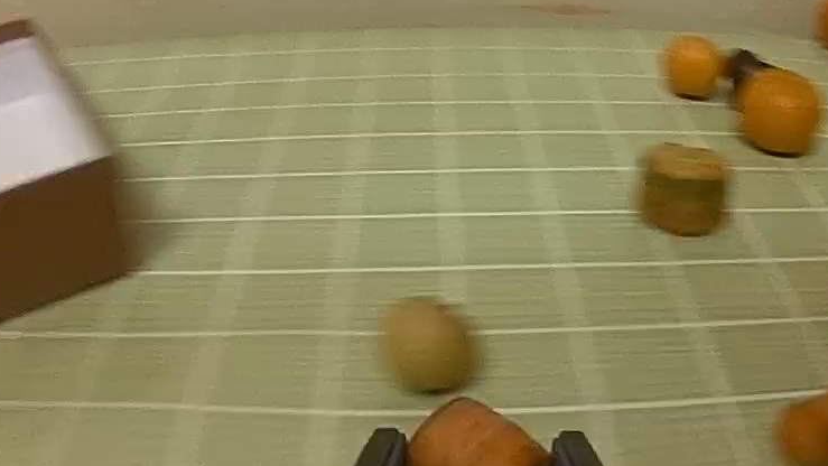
Which of the tan round fruit at 428,345 or the brownish chunk would a right-to-left scan of the image pass over first?
Answer: the brownish chunk
For a loop over y counting down from height-1 in top-left-origin pixel coordinates, which is reached first, the brownish chunk or the tan round fruit at 428,345?
Answer: the tan round fruit
Which would survive longer if the image were gradually cropped from the left: the tan round fruit at 428,345 or the brownish chunk?
Answer: the brownish chunk
